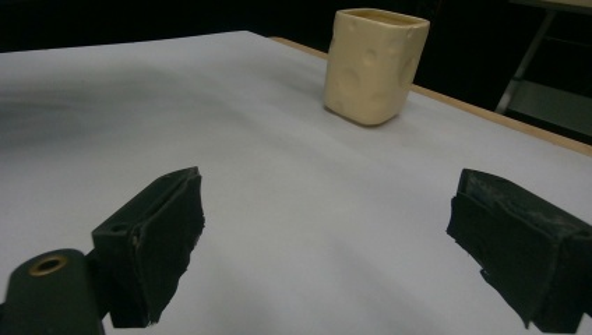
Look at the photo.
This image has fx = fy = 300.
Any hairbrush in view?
Nope

cup visible?
Yep

Is the point at column 345, row 179 nearer to the camera than the point at column 35, row 55, or the other way round? Reply in plain English.
When the point at column 35, row 55 and the point at column 345, row 179 are compared by distance to the camera, the closer is the point at column 345, row 179.

Measured from the camera, is the point at column 342, row 98 farther than the point at column 532, row 84?
Nope

